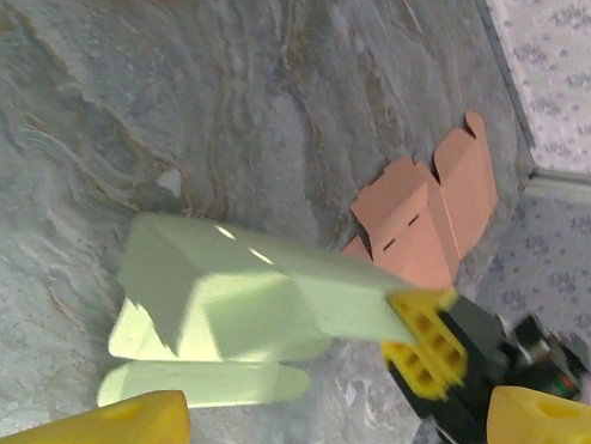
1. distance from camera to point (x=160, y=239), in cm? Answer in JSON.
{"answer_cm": 25.3}
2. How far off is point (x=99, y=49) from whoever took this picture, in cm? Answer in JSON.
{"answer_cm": 30.4}
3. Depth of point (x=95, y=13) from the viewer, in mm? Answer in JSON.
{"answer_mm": 298}
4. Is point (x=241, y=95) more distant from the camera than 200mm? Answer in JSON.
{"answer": true}
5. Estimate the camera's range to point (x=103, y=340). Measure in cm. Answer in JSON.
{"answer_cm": 34.3}
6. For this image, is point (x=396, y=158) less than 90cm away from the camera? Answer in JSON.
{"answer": true}
